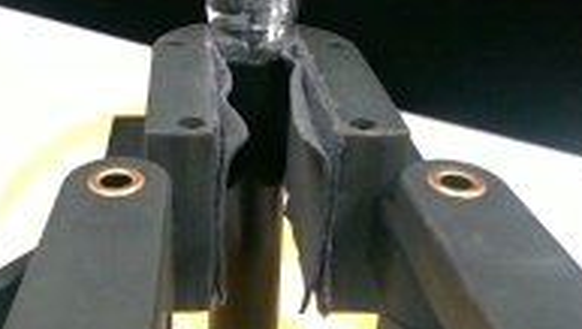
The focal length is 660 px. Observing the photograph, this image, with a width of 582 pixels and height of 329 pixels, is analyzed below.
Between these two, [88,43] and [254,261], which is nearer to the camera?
[254,261]

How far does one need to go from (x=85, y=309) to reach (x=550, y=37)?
1.609 ft

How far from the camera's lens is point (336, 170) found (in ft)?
0.28

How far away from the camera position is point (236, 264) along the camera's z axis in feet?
0.37

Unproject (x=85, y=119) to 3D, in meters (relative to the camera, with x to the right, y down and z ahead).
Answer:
(-0.098, -0.021, 0.303)

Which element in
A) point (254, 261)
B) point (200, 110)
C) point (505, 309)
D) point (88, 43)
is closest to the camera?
point (505, 309)

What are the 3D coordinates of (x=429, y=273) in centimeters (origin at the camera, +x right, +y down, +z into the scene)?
(1.5, 1.2, 7.4)

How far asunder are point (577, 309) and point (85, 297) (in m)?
0.04

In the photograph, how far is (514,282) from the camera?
6.6cm

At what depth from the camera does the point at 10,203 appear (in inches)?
9.83

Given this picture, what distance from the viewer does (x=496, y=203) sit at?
3.09 inches

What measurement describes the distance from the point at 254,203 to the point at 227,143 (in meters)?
0.02

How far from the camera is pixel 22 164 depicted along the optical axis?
0.883 ft

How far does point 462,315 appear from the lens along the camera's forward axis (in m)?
0.07

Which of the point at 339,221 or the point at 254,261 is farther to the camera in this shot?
the point at 254,261

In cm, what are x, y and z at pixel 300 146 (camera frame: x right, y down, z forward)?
(0.1, -0.3, 9.5)

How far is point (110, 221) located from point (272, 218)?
4.6 centimetres

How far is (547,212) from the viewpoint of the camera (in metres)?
0.31

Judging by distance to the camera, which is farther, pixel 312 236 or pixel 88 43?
pixel 88 43

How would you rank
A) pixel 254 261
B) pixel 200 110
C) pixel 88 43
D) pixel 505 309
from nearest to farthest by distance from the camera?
pixel 505 309
pixel 200 110
pixel 254 261
pixel 88 43

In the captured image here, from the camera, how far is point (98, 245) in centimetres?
6.6

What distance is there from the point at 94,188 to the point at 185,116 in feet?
0.06
